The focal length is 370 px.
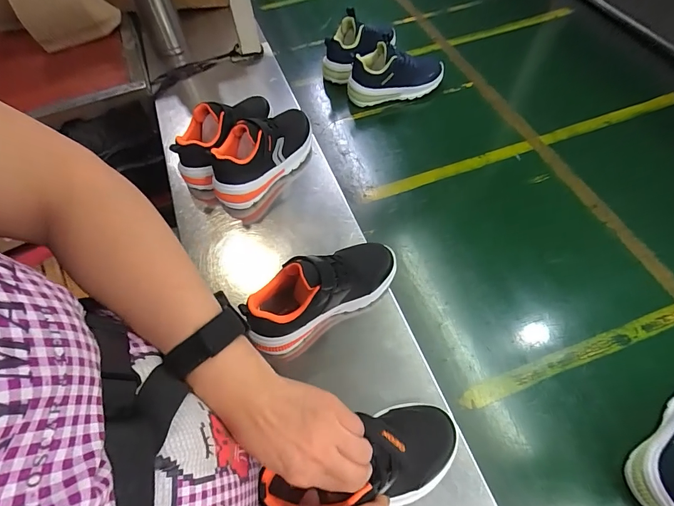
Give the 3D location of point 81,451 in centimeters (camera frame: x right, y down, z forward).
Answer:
(-12.1, 9.4, 17.8)

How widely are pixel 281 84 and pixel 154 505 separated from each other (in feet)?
2.418

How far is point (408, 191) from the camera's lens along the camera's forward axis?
2.129 ft

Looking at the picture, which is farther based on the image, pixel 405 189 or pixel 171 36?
pixel 171 36

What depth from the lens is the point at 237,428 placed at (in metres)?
0.290

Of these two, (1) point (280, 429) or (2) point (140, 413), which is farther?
(1) point (280, 429)

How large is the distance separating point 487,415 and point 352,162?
461 millimetres

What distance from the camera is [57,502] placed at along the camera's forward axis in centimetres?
15.4

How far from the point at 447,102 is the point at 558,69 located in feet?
1.770

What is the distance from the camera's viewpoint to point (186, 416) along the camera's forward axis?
262 millimetres

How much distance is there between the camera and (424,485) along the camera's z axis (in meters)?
0.379

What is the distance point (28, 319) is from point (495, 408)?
473 mm

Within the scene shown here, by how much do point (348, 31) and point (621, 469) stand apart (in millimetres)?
845

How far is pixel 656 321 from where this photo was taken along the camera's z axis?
0.508m

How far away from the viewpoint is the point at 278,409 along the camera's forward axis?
0.947 feet

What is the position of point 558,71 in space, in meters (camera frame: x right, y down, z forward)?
(0.637, -0.523, 1.078)

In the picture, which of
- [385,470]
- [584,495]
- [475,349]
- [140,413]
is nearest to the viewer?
[140,413]

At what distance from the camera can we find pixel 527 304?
0.565 m

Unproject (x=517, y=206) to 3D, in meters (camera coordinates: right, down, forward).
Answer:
(0.299, -0.076, 0.621)

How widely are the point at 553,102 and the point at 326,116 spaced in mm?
806

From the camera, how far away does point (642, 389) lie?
46.2 cm

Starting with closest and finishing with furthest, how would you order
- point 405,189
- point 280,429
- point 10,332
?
point 10,332
point 280,429
point 405,189

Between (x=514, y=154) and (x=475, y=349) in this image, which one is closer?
(x=475, y=349)
